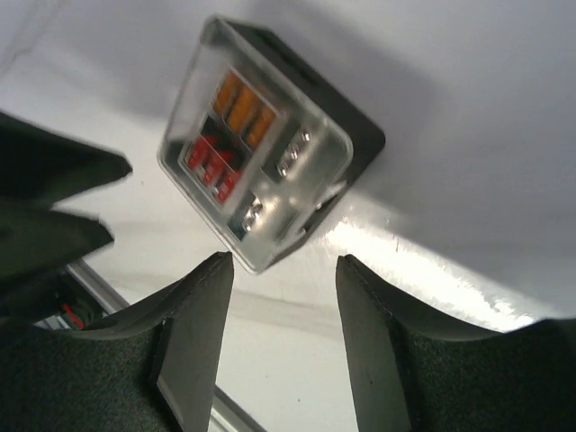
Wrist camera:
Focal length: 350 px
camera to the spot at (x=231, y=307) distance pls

approx. 25.2 centimeters

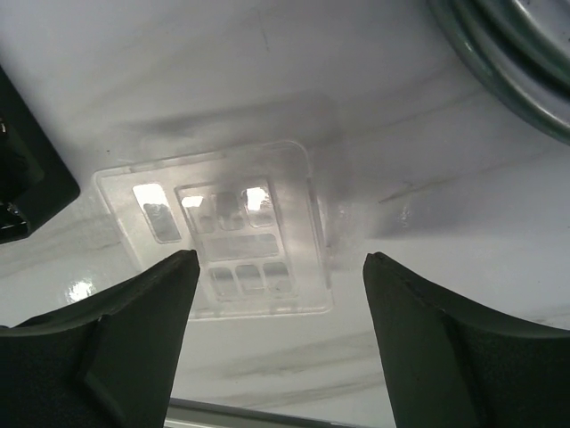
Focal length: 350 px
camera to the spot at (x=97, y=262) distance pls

approx. 19.2 centimeters

